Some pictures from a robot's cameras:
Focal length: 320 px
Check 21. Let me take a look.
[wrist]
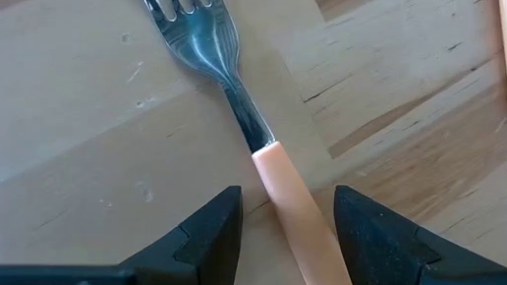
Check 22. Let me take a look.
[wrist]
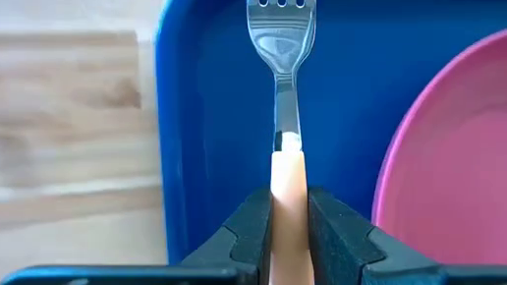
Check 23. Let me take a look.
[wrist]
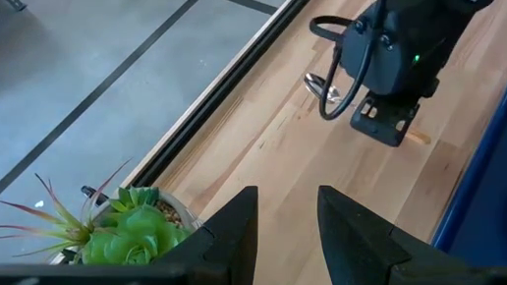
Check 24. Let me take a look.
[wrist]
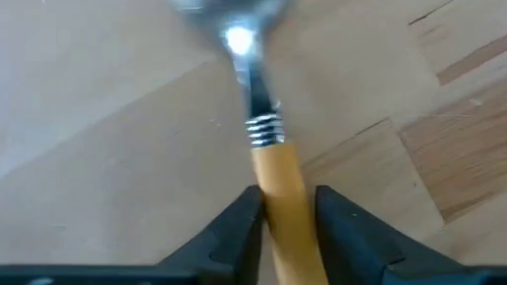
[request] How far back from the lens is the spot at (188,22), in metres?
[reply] 0.097 m
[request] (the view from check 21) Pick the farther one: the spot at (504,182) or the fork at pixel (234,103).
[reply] the spot at (504,182)
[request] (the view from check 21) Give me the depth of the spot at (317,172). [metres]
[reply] 0.106 m
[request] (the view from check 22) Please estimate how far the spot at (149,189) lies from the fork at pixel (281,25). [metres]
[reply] 0.119 m
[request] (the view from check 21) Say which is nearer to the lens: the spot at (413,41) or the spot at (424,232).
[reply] the spot at (424,232)
